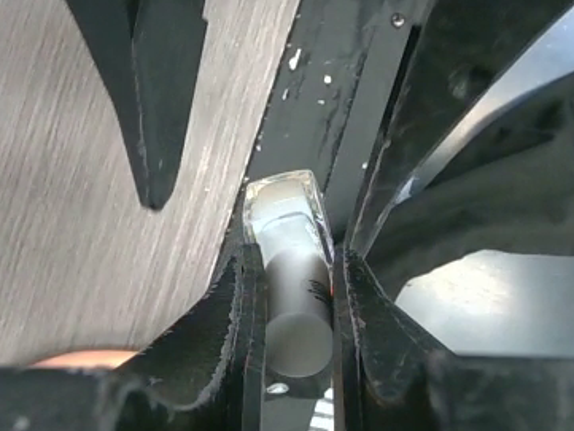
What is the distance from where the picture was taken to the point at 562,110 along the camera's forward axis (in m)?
0.479

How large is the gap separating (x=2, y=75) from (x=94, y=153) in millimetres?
70

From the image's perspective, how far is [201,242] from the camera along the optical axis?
426mm

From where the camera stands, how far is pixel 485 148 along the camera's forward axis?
1.563ft

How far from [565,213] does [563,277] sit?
0.115 metres

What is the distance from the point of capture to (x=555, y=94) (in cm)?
49.9

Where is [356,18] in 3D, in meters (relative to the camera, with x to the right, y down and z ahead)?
(0.052, -0.146, 0.451)

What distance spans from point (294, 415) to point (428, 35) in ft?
1.282

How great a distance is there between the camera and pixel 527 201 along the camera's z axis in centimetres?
43.2

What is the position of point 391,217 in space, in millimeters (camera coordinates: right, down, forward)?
(73, 1, 435)

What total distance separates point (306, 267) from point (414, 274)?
28.0cm

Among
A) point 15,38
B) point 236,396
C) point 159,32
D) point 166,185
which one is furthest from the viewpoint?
point 15,38

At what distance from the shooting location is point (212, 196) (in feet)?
1.400

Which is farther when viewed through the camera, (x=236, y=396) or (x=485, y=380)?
(x=236, y=396)

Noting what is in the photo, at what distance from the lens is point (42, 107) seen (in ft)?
1.265

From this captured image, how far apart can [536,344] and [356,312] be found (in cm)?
48.5

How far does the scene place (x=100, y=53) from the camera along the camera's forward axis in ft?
0.461

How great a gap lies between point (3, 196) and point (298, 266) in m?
0.302

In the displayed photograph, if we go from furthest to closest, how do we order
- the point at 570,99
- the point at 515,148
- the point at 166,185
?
the point at 570,99, the point at 515,148, the point at 166,185

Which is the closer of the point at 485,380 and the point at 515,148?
the point at 485,380

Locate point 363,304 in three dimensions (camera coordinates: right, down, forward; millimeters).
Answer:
(12, 14, 99)

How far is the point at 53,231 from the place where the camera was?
394 millimetres
